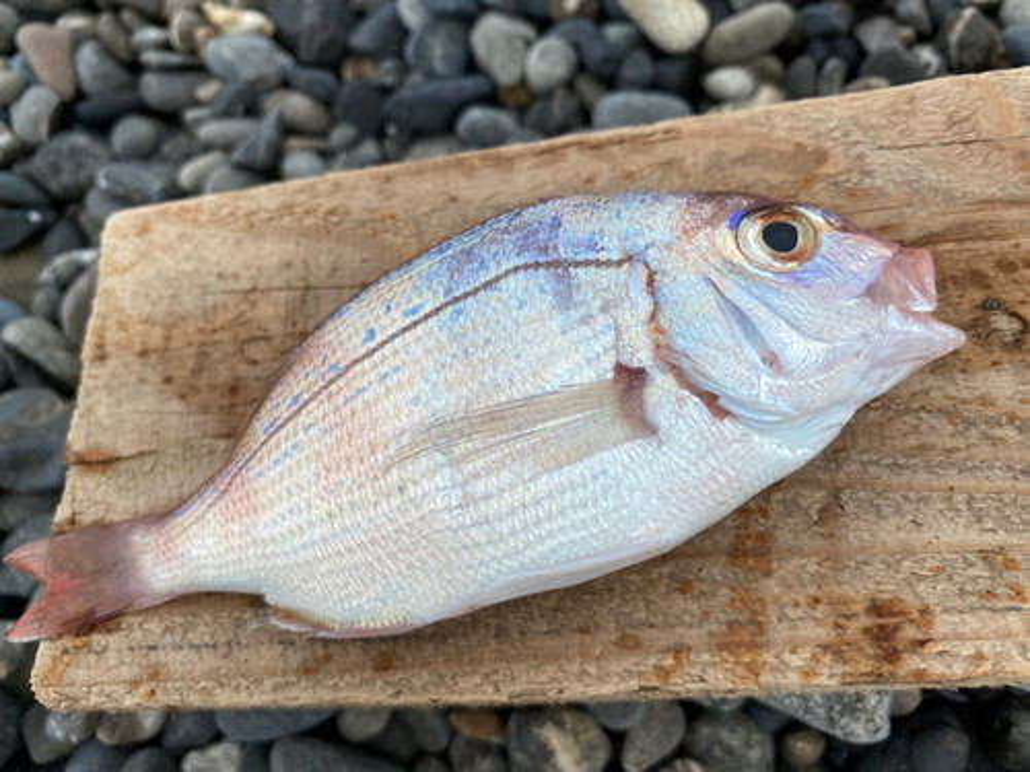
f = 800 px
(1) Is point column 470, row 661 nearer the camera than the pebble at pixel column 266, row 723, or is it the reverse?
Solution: point column 470, row 661
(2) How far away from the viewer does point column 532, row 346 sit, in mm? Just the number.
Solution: 160
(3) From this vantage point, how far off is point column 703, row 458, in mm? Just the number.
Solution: 155
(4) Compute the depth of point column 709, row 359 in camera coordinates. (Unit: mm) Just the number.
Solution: 151
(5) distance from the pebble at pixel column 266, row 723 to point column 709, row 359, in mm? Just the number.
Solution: 176
